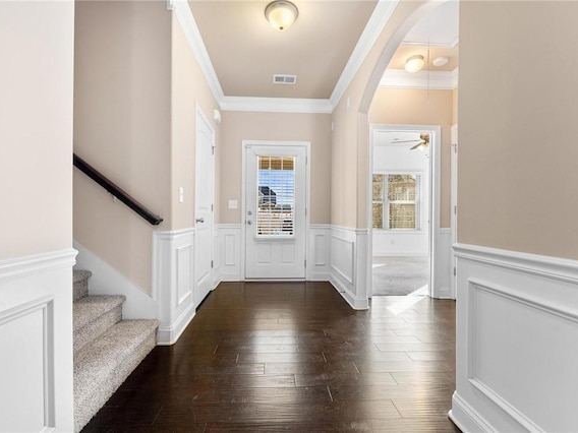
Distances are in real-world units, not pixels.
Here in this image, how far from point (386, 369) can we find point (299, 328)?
0.87 meters

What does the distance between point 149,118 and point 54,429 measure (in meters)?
2.00

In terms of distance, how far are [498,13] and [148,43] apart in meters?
2.27

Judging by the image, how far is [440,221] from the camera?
3.81 m

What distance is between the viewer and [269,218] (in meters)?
4.63

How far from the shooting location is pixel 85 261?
7.61 feet

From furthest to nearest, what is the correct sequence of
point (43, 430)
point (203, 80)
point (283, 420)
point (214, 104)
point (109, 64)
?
point (214, 104) > point (203, 80) > point (109, 64) > point (283, 420) > point (43, 430)

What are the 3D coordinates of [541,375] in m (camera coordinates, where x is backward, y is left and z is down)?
(-1.09, -0.87, 0.55)

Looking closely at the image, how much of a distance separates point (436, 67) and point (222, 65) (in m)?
2.50

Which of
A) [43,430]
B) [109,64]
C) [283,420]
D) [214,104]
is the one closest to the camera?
[43,430]

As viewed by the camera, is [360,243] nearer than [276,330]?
No

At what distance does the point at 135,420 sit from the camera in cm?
151

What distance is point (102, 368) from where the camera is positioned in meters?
1.67

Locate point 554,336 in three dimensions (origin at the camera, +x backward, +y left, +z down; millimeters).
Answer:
(-1045, -875, 399)

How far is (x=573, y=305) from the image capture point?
0.97 meters

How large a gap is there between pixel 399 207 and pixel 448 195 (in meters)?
4.67

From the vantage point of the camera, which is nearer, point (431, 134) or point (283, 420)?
point (283, 420)

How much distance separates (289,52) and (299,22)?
0.51 m

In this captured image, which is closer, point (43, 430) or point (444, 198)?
point (43, 430)

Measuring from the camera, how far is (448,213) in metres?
3.81

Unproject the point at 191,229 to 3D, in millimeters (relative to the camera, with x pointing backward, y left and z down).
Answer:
(-2942, 930, 121)

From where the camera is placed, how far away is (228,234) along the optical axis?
180 inches

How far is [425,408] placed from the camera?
5.46 ft
